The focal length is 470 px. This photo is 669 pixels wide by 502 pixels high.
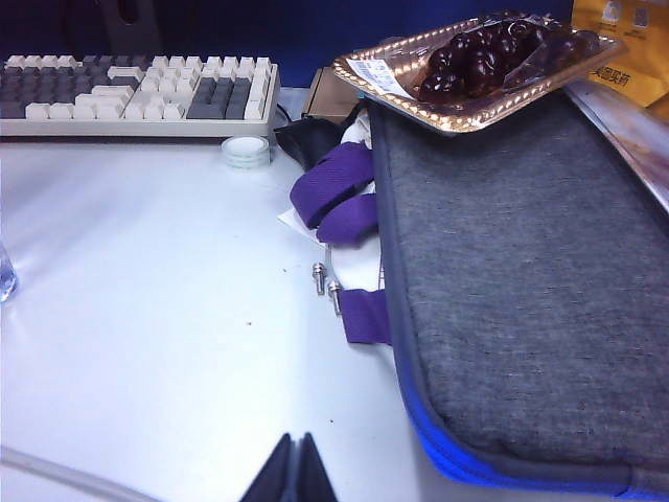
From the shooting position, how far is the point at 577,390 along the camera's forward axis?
0.602 ft

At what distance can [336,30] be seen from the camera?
62.7 centimetres

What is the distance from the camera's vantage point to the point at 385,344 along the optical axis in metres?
0.285

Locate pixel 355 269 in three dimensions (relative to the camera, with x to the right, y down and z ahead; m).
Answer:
(0.010, 0.013, 0.309)

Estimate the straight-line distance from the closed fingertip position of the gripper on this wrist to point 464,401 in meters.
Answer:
0.100

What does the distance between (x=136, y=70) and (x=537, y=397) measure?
21.27 inches

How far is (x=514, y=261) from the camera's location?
0.799ft

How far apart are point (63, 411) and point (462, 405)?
0.665ft

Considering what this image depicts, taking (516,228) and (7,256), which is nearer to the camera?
(516,228)

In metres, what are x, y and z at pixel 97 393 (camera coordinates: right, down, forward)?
(-0.130, 0.077, 0.256)

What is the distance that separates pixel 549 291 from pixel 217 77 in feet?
1.470

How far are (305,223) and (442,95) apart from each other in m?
0.139

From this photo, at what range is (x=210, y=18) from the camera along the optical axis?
623 millimetres

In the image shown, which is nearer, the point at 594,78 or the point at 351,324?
the point at 351,324

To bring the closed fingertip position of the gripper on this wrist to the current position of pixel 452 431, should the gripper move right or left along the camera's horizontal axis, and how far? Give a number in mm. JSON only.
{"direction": "right", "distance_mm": 48}

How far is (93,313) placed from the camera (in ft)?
1.000

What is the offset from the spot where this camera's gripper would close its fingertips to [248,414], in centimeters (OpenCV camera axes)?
(-3.9, 4.8, 15.0)

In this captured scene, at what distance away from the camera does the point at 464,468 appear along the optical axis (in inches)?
6.49

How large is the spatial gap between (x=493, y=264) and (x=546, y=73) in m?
0.201

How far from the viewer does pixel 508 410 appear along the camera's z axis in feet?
0.575

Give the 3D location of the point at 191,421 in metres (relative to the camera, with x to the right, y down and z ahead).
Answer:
(-0.076, 0.088, 0.243)

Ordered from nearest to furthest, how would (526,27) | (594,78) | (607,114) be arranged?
(607,114) → (526,27) → (594,78)

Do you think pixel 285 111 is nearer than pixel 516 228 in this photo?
No

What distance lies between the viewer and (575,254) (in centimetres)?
24.8

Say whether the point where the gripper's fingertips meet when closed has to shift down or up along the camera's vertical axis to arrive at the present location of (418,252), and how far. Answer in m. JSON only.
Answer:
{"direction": "up", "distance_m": 0.036}

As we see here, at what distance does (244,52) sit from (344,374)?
1.735 feet

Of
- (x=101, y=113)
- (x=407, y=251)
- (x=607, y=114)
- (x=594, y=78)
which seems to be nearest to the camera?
(x=407, y=251)
